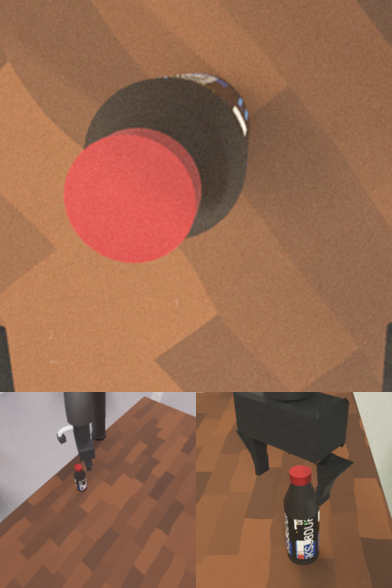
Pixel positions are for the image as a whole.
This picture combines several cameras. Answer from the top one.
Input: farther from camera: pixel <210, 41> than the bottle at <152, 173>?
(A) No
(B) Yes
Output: (B) Yes
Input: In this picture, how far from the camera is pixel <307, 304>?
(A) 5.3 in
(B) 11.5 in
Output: (B) 11.5 in
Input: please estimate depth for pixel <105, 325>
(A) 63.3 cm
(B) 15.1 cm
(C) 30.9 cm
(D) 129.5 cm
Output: (C) 30.9 cm
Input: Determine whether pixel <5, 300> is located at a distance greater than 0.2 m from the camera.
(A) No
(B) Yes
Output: (B) Yes
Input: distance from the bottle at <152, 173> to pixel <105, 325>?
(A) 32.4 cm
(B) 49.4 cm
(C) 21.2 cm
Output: (C) 21.2 cm
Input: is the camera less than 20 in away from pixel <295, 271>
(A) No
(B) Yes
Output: (B) Yes
